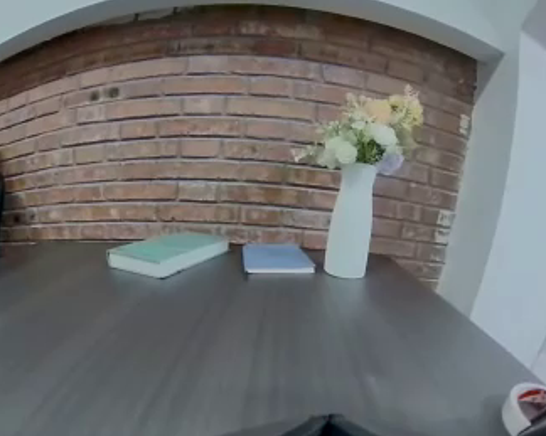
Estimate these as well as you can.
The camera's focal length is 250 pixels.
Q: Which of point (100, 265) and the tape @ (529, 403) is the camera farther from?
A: point (100, 265)
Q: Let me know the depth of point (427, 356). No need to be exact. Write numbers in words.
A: twenty-three centimetres
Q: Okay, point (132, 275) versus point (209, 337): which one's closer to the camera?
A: point (209, 337)
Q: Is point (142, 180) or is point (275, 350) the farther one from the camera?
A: point (142, 180)
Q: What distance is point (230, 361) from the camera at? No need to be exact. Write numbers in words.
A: twenty-three centimetres
